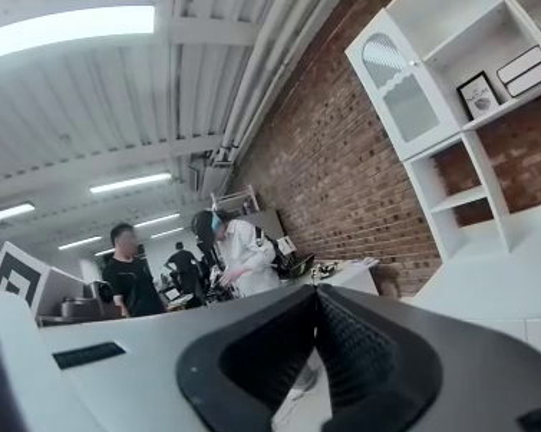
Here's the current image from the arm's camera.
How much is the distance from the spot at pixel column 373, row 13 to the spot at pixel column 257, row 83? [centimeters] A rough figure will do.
125
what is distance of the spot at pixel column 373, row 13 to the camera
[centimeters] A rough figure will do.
87
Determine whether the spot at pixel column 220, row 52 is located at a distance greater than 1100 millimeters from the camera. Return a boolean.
true
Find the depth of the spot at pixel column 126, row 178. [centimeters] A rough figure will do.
297
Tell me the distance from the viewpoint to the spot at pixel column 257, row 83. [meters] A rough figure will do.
1.88
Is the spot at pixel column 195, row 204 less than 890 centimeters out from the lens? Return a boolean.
true
